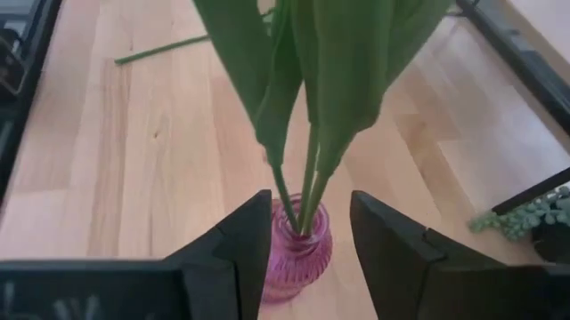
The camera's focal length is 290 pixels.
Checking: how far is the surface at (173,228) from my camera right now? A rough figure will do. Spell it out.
Two hundred sixty-three millimetres.

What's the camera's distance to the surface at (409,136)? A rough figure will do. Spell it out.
Three hundred seventy-seven millimetres.

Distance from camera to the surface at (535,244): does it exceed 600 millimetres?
No.

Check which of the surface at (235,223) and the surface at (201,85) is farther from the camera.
The surface at (201,85).

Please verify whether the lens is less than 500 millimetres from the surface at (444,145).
Yes.

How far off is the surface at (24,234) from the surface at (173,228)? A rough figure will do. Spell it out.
One hundred eighteen millimetres.

